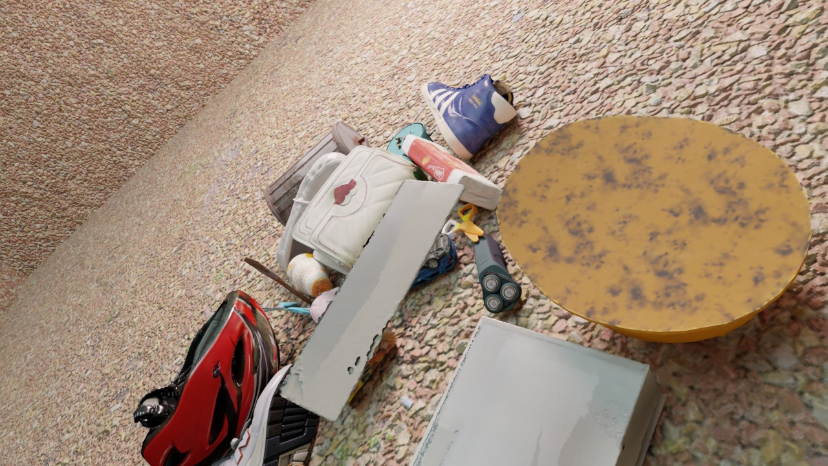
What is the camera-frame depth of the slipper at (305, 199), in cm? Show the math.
Opposite edges: (328, 153), (286, 270)
Actual span across the line of sight ≈ 21.7 cm
Span in pixels = √((328 - 286)² + (270 - 153)²) = 124 px
Focal length ≈ 590 px
Depth = focal length · actual span / span in pixels = 590 · 21.7 / 124 = 103.2 cm
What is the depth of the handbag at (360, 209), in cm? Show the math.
Opposite edges: (389, 151), (314, 257)
Actual span across the line of sight ≈ 20.6 cm
Span in pixels = √((389 - 314)² + (257 - 151)²) = 130 px
Depth = focal length · actual span / span in pixels = 590 · 20.6 / 130 = 93.5 cm
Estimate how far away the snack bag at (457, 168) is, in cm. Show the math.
Opposite edges: (404, 137), (497, 205)
Actual span across the line of sight ≈ 17.5 cm
Span in pixels = √((497 - 404)² + (205 - 137)²) = 115 px
Depth = focal length · actual span / span in pixels = 590 · 17.5 / 115 = 89.8 cm
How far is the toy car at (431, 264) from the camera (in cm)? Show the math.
Opposite edges: (441, 233), (412, 289)
Actual span across the line of sight ≈ 8.8 cm
Span in pixels = √((441 - 412)² + (289 - 233)²) = 63 px
Depth = focal length · actual span / span in pixels = 590 · 8.8 / 63 = 82.4 cm
